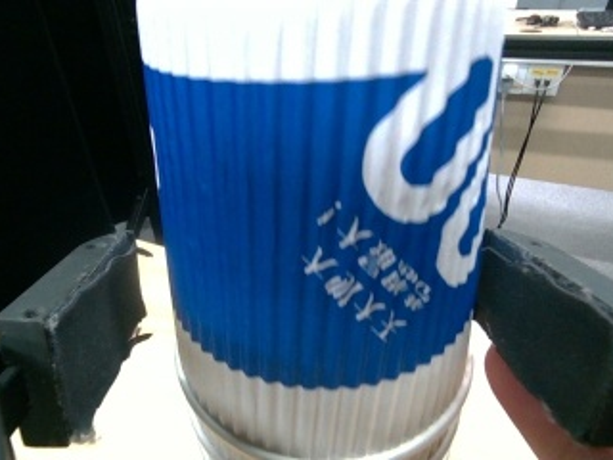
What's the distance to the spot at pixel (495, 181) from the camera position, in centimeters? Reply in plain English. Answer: The spot at pixel (495, 181) lies at roughly 141.3 cm from the camera.
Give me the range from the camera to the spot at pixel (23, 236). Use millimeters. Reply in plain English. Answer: Seen from the camera, the spot at pixel (23, 236) lies at a depth of 1017 mm.
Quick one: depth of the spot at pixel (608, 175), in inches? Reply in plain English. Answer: Measured from the camera, the spot at pixel (608, 175) is 50.6 in away.
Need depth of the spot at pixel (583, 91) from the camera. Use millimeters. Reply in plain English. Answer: From the viewpoint of this photo, the spot at pixel (583, 91) is 1206 mm away.
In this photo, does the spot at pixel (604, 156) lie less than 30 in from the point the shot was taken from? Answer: no
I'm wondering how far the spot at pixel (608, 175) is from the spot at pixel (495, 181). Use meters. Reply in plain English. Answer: The direct distance between the spot at pixel (495, 181) and the spot at pixel (608, 175) works out to 0.294 m.
